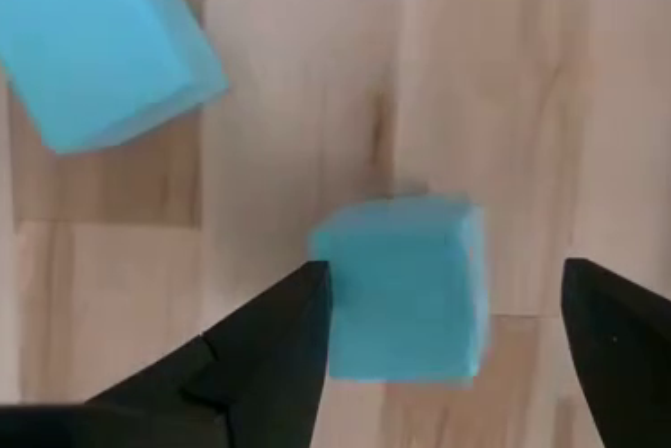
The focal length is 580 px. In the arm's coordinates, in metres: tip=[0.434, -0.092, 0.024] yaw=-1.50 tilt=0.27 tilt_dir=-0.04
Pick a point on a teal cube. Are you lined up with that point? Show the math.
Teal cube: at (398, 290)
Spot straight below the gripper: (453, 281)
Gap right in the image ≈ -0.010 m
Gap up in the image ≈ -0.002 m
Image right, in the arm's axes = (cos(yaw), sin(yaw)) = (cos(-1.50), sin(-1.50)) = (0.071, -0.997)
Image up, in the arm's axes = (-sin(yaw), cos(yaw)) = (0.997, 0.071)
Move = gap right × image right + gap up × image up = -0.010 × (0.071, -0.997) + (-0.002) × (0.997, 0.071) = (-0.003, 0.010) m
Target = tip + move = (0.434, -0.092) + (-0.003, 0.010) = (0.431, -0.082) m
Length of the move = √((-0.003)² + 0.010²) = 0.010 m
Lined up (within 0.02 m)? 0.010 < 0.02, so yes
